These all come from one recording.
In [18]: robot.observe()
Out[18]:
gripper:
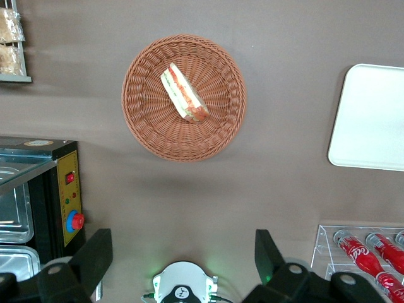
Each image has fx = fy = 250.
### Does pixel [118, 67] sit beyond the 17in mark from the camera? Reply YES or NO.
YES

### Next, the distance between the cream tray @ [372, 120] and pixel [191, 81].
19.0in

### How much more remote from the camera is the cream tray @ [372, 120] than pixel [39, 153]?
4.3in

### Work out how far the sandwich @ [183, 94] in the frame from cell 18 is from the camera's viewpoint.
20.6in

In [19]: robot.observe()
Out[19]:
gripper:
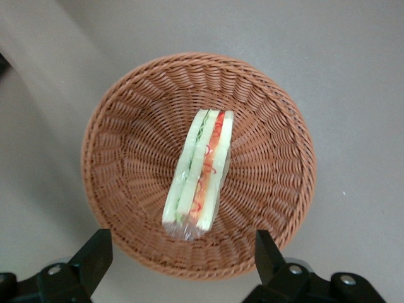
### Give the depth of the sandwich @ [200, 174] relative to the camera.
10.1in

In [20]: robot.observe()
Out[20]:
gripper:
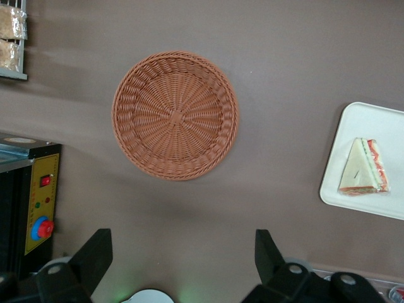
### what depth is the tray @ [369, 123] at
23.8in

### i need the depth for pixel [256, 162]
24.7in

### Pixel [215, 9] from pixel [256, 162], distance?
15.0in

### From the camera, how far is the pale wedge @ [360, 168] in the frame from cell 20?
23.9in

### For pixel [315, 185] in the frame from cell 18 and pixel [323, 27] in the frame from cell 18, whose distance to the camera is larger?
Pixel [315, 185] in the frame from cell 18

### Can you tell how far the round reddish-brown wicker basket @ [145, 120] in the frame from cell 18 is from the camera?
24.6in

